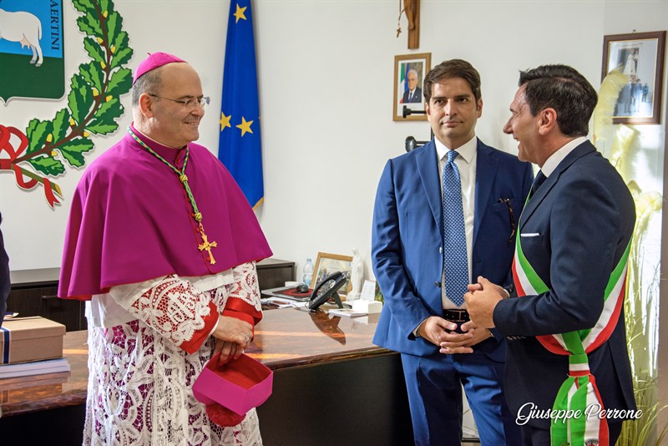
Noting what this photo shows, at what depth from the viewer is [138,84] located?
2.00 metres

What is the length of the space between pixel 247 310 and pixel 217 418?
329mm

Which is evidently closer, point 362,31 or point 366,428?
point 366,428

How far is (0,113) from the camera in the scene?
13.8ft

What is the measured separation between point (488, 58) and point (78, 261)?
8.64 ft

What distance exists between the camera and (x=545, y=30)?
3.57 metres

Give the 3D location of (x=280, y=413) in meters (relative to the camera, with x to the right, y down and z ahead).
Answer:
(-0.20, 0.69, 2.55)

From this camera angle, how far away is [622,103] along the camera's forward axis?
3.12 m

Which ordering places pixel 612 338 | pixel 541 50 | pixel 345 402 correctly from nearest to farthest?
pixel 612 338 < pixel 345 402 < pixel 541 50

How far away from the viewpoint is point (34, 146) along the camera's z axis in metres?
4.32

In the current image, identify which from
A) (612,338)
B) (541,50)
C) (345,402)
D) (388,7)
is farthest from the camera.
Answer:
(388,7)

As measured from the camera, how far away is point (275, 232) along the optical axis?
5.14m

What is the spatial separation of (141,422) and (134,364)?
0.51 ft

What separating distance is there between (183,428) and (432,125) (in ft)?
4.45

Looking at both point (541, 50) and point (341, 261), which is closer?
point (541, 50)

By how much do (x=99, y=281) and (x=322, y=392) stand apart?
1.07 metres

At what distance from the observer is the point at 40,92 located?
4.33 m

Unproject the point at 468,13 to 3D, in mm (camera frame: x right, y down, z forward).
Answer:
(744, -1161, 3891)

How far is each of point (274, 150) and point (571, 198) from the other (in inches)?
141

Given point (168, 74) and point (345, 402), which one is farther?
point (345, 402)

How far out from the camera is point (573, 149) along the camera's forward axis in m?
1.81

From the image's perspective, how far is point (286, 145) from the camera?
4984mm

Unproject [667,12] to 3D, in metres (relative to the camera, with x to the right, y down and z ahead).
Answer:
(1.44, -0.91, 3.02)
